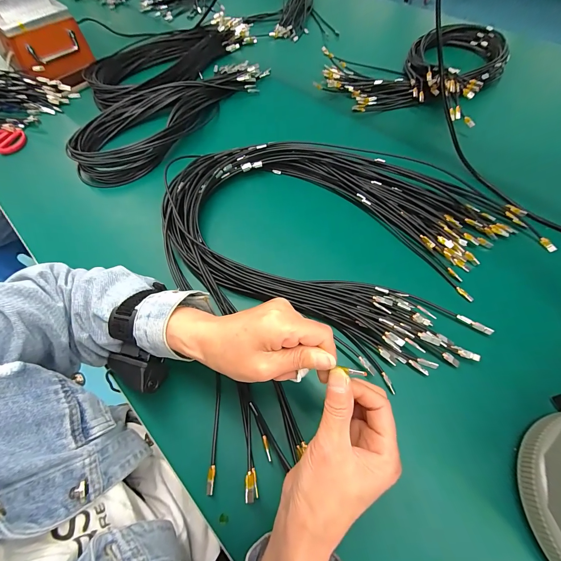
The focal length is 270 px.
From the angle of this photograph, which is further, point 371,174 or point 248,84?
point 248,84

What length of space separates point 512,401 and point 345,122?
56.6cm

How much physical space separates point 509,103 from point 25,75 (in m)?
1.113

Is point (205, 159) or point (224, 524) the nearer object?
point (224, 524)

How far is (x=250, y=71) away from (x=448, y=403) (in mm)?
758

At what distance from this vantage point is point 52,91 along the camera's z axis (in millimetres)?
635

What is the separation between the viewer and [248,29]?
0.770 meters

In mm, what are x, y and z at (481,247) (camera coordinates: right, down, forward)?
(296, -48, 395)

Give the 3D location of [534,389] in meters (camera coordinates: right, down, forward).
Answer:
(0.288, 0.124, 0.304)

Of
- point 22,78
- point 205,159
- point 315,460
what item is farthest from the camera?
point 22,78

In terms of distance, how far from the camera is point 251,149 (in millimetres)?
470

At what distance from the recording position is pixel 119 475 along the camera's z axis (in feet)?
0.799

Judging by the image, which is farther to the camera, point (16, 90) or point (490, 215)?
point (16, 90)

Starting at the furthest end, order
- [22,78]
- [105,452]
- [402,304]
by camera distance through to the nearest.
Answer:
[22,78] > [402,304] > [105,452]

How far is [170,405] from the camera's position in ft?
1.064

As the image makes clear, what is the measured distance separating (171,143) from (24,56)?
0.484 m

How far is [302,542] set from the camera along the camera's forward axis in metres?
0.173

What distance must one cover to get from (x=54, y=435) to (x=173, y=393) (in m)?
0.129

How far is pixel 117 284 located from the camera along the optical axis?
0.951ft

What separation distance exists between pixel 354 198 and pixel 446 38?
2.129ft

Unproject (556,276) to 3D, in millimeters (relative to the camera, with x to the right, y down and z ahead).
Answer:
(384, -5, 373)

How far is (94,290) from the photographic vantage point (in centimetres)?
27.5

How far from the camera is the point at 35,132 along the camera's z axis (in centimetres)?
59.4
